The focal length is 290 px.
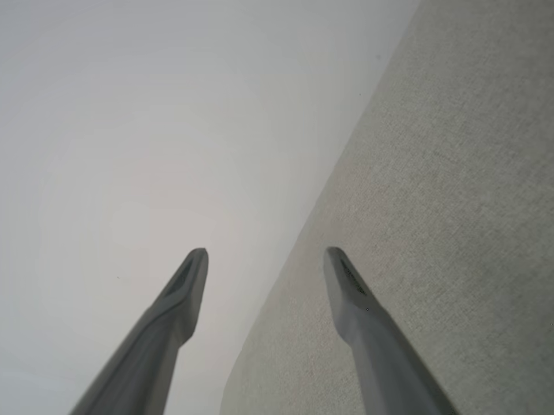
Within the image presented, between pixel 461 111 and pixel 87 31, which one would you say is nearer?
pixel 461 111

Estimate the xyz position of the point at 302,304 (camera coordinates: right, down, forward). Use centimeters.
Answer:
(3.3, 12.7, 37.7)

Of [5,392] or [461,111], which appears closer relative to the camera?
[461,111]

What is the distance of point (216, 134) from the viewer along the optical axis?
0.529 m

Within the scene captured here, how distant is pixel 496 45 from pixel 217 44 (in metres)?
0.396

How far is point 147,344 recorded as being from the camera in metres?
0.070

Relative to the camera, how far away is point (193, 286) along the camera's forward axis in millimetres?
90

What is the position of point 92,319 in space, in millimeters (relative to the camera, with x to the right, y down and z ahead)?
(-504, 305, 736)

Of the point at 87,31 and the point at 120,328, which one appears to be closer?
the point at 87,31

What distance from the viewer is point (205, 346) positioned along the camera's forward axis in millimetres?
817

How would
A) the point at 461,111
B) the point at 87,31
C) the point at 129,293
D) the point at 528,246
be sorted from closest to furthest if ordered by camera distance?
1. the point at 528,246
2. the point at 461,111
3. the point at 87,31
4. the point at 129,293

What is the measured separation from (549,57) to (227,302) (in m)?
0.734

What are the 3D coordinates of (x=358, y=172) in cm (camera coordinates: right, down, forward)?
(9.0, -4.0, 32.3)

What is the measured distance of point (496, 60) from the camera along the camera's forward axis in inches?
7.50

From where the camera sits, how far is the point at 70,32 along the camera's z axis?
42.7cm

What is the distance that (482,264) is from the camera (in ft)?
0.534

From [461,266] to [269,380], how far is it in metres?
0.371

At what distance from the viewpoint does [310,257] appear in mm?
396

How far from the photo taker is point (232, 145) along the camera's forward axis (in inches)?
21.34

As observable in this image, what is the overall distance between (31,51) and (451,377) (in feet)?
2.203

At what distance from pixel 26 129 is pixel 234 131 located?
1.264ft

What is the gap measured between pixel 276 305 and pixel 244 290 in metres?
0.242

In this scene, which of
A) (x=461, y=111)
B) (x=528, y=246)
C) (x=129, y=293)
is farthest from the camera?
(x=129, y=293)
